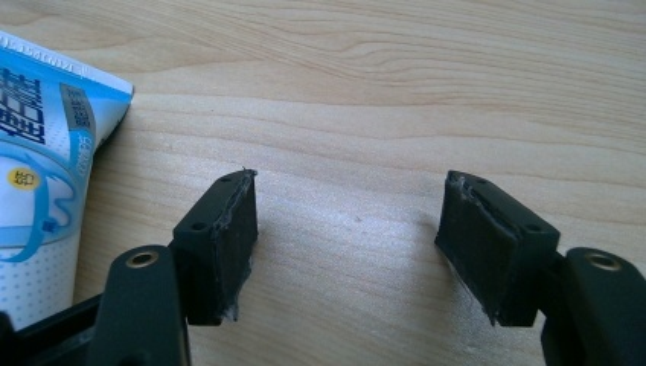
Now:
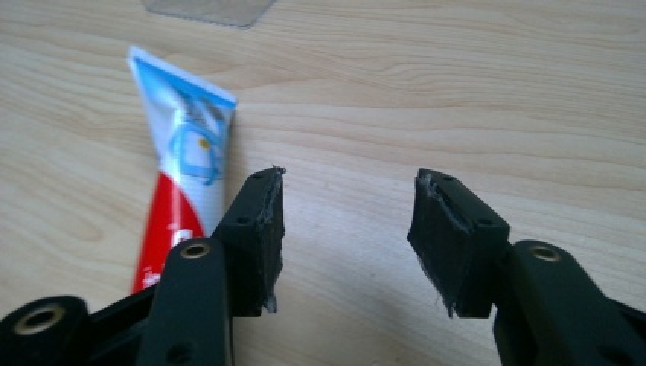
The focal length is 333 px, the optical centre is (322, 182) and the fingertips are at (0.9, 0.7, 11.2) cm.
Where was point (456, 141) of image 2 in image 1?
[440, 154]
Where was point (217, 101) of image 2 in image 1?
[96, 92]
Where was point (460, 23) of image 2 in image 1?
out of view
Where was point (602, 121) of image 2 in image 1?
[624, 128]
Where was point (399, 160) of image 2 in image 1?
[363, 184]
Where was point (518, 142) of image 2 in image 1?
[522, 157]
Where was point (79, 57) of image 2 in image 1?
out of view
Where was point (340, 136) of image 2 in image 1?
[280, 146]
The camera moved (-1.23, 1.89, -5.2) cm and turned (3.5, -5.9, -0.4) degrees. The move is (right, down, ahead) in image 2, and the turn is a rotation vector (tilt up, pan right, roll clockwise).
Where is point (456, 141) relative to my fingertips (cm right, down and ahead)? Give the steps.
In image 1: (440, 154)
Lens distortion: small
With the camera's turn undone = (440, 154) rotated by (-3.5, 5.9, 0.4) degrees = (480, 175)
Shift in y = 175 − 141 = 34 px
Pixels from centre = 175 − 182 = -7 px
Depth = (focal length × move down − pixels from centre × move ahead) / shift = (333 × 1.89 − (-7) × (-5.2)) / 34 = (629.37 − 36.4) / 34 = 592.97 / 34 = 17.4 cm
Right of the camera = (x − centre x) × depth / focal length = (456 − 322) × 17.4 / 333 = 7.0 cm
Down from the camera = (y − centre y) × depth / focal length = (141 − 182) × 17.4 / 333 = -2.1 cm
Offset = (right, down, depth) − fingertips = (7.0, -2.1, 17.4) − (0.9, 0.7, 11.2) = (6.1, -2.8, 6.2) cm
Between the fingers? no
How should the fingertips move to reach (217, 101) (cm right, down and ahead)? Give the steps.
In image 1: (96, 92)
Lens distortion: small
With the camera's turn undone = (96, 92) rotated by (-3.5, 5.9, 0.4) degrees = (146, 117)
Shift in x = 146 − 217 = -71 px
Pixels from centre = 146 − 322 = -176 px
Depth = (focal length × move right − pixels from centre × move ahead) / shift = (333 × (-1.23) − (-176) × (-5.2)) / (-71) = (-409.59 − 915.2) / (-71) = -1324.79 / (-71) = 18.7 cm
Right of the camera = (x − centre x) × depth / focal length = (217 − 322) × 18.7 / 333 = -5.9 cm
Down from the camera = (y − centre y) × depth / focal length = (101 − 182) × 18.7 / 333 = -4.5 cm
Offset = (right, down, depth) − fingertips = (-5.9, -4.5, 18.7) − (0.9, 0.7, 11.2) = (-6.8, -5.2, 7.5) cm
Between the fingers? no
